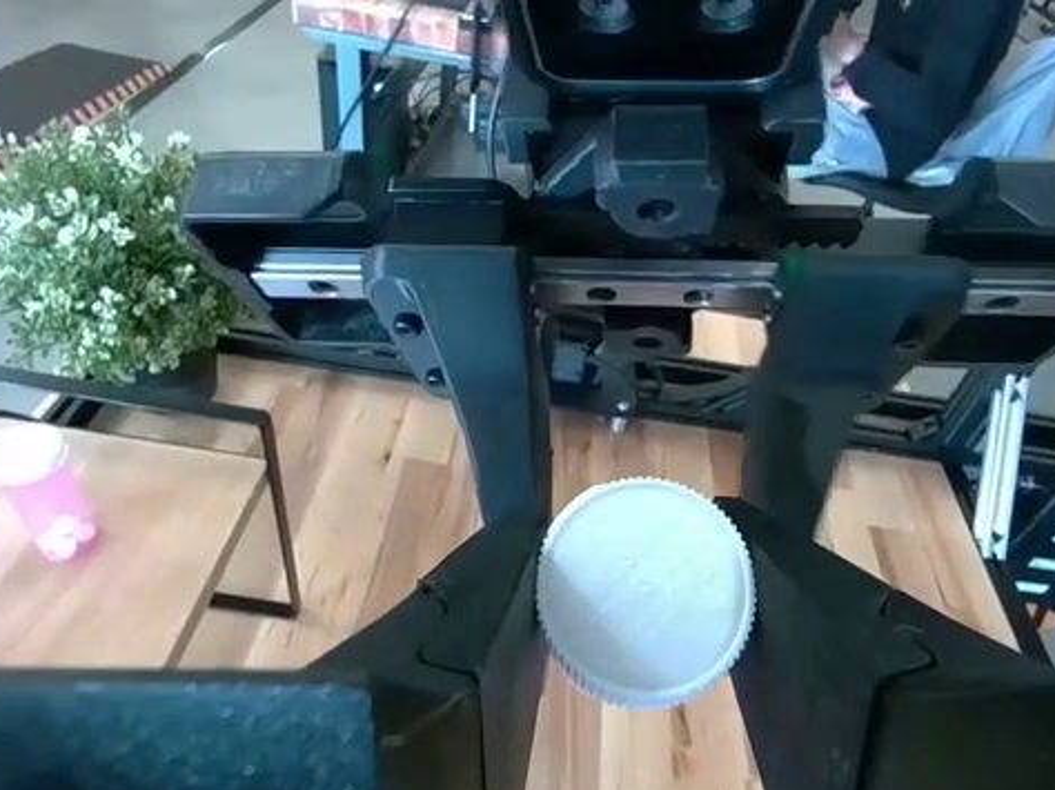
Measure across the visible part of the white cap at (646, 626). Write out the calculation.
Actual span: about 2.7 cm
Edges: (646, 477), (646, 711)
Apparent span = 711 - 477 = 234 px
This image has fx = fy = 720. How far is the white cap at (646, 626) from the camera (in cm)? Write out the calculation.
Depth = focal length * actual span / apparent span = 720 * 2.7 / 234 = 8.3 cm
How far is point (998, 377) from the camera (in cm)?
59.7
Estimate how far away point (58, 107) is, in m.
2.46
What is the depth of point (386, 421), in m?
0.60
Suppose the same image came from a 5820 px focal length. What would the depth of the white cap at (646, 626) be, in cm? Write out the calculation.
Depth = focal length * actual span / apparent span = 5820 * 2.7 / 234 = 67.2 cm
